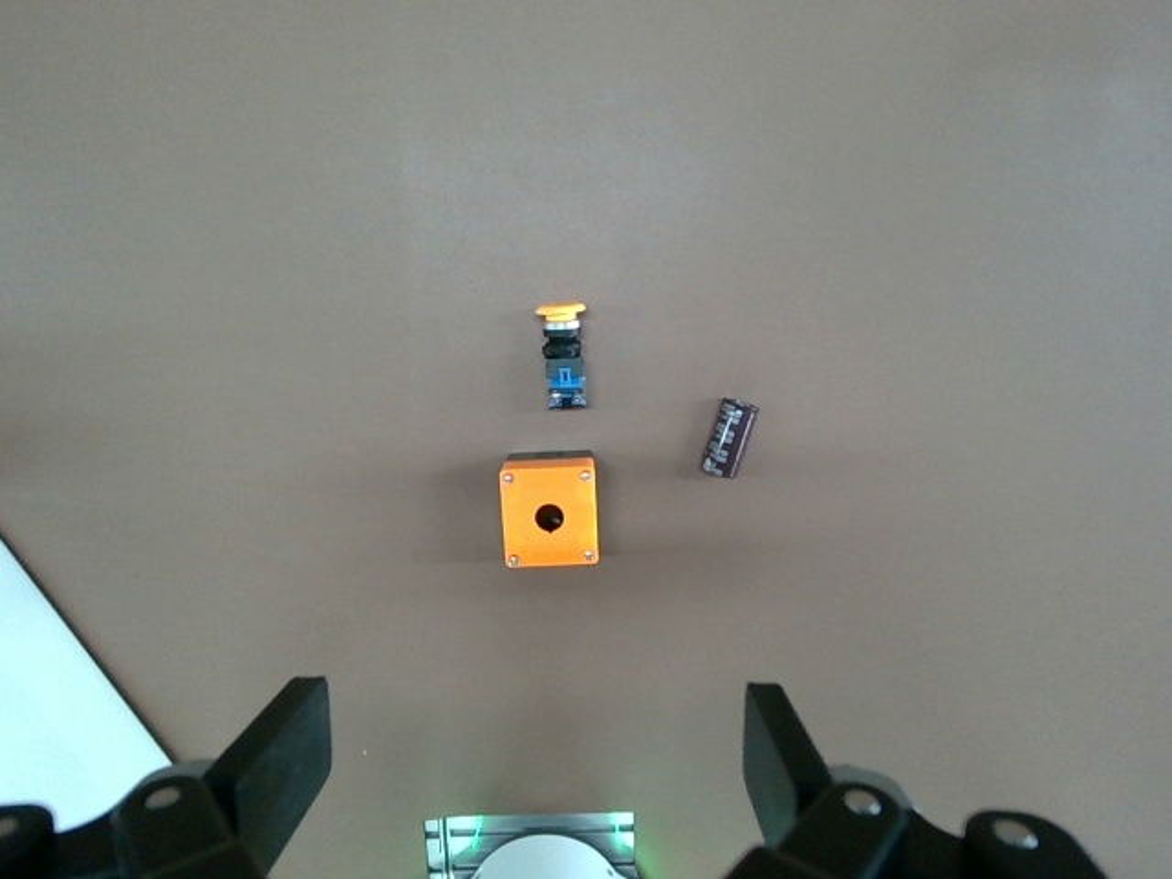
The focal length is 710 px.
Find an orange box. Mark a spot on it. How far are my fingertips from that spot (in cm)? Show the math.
Where the fingertips would meet: pixel (543, 700), depth ≈ 16.4 cm
Orange box: pixel (546, 486), depth ≈ 53.3 cm
Forward = object depth - fingertip depth = 53.3 - 16.4 = 36.9 cm
Right of the fingertips ≈ -2.2 cm
Down from the fingertips ≈ -2.7 cm
Distance = √(forward² + right² + down²) = √(36.9² + (-2.2)² + (-2.7)²) = 37.1 cm
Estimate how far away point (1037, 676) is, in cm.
64.3
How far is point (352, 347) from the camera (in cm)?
57.0
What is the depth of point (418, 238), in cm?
55.3
